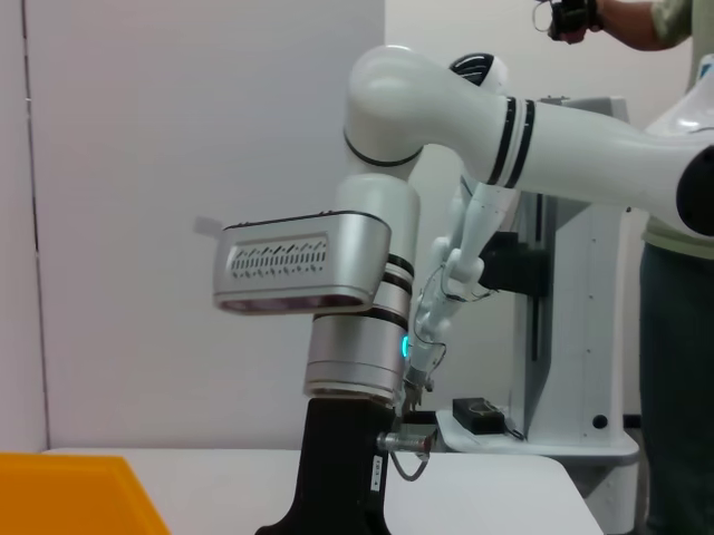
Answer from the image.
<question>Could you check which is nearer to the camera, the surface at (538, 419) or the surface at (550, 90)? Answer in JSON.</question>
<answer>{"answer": "surface at (538, 419)"}</answer>
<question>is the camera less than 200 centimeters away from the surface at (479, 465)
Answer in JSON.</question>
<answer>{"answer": true}</answer>
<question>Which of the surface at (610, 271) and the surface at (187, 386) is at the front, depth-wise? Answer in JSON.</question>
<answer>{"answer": "surface at (187, 386)"}</answer>
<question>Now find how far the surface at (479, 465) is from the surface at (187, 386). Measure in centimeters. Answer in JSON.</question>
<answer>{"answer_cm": 34.9}</answer>
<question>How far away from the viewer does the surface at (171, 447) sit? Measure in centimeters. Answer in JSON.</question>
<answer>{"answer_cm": 82.2}</answer>
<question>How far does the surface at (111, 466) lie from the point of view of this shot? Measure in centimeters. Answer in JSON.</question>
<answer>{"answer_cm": 48.1}</answer>
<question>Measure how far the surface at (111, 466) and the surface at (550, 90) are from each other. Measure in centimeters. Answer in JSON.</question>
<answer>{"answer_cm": 228.8}</answer>
